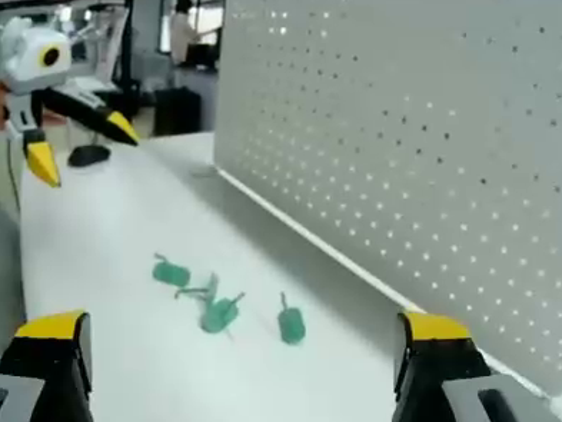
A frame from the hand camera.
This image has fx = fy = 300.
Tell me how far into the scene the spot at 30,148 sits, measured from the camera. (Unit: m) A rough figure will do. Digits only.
0.20
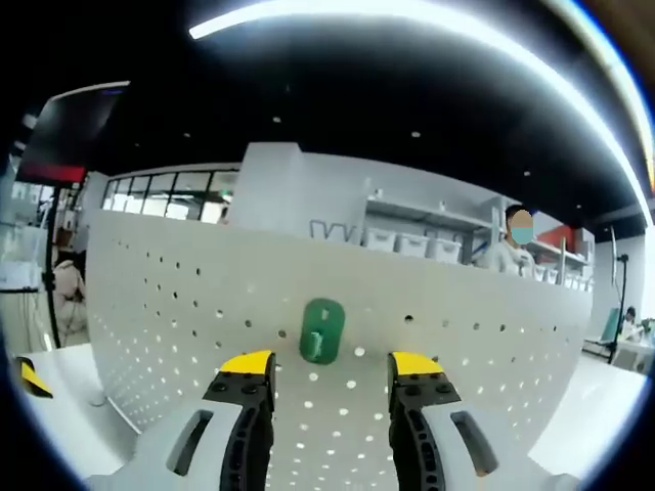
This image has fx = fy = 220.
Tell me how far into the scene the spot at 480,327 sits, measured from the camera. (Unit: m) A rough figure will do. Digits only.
0.12
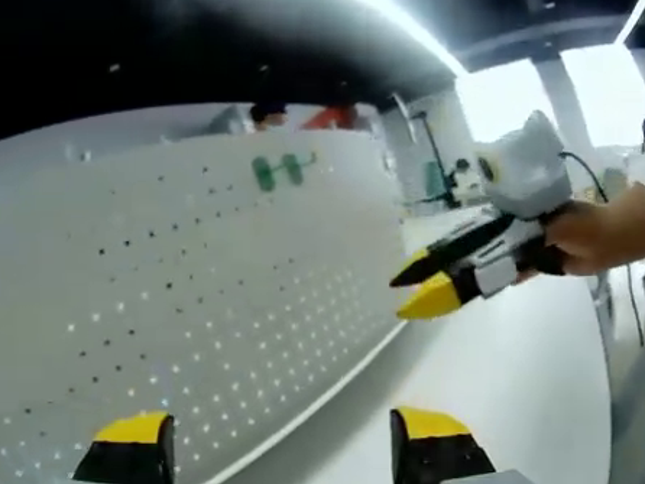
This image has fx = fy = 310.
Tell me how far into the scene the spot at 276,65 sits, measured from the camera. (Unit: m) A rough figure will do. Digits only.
3.02
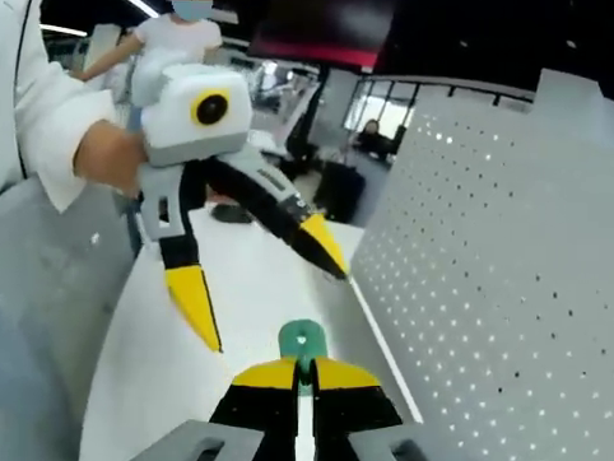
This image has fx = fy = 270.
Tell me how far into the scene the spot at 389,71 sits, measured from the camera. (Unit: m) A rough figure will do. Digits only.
4.86
